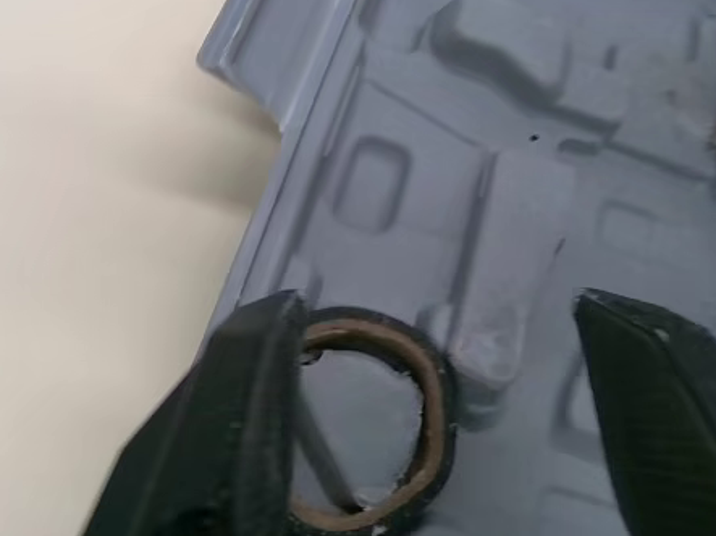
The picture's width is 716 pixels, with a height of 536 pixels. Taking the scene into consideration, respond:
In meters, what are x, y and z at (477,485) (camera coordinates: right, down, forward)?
(0.024, 0.043, 0.125)

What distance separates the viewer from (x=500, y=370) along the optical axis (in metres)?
0.12

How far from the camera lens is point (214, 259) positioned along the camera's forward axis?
14.0cm

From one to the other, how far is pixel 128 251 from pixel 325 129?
0.05 meters

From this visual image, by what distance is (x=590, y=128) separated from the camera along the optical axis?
5.99 inches

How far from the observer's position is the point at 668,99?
6.33 inches

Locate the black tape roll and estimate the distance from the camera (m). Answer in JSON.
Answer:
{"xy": [367, 425], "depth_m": 0.120}

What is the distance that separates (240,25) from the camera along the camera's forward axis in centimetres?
12.0

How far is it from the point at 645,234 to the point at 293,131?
8.7cm

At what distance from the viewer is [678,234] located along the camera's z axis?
5.96 inches

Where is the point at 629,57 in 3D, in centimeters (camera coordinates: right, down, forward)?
(7.3, -5.7, 16.5)

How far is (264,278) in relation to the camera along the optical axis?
120 millimetres

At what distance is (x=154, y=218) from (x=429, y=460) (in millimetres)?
77

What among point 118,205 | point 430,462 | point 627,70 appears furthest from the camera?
point 627,70

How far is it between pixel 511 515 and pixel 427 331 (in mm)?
39

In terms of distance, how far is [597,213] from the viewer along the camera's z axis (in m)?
0.15

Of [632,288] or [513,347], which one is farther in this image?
[632,288]
